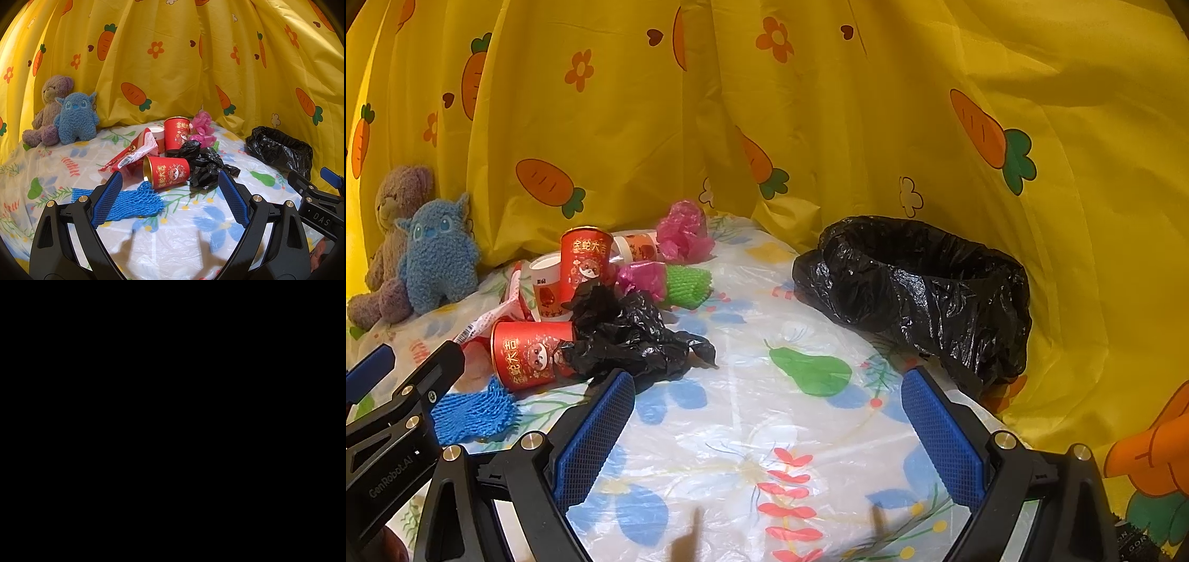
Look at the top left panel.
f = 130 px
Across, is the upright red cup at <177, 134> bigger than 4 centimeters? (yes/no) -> yes
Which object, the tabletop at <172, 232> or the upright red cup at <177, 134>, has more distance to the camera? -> Looking at the tabletop at <172, 232> and the upright red cup at <177, 134>, the one further back is the upright red cup.
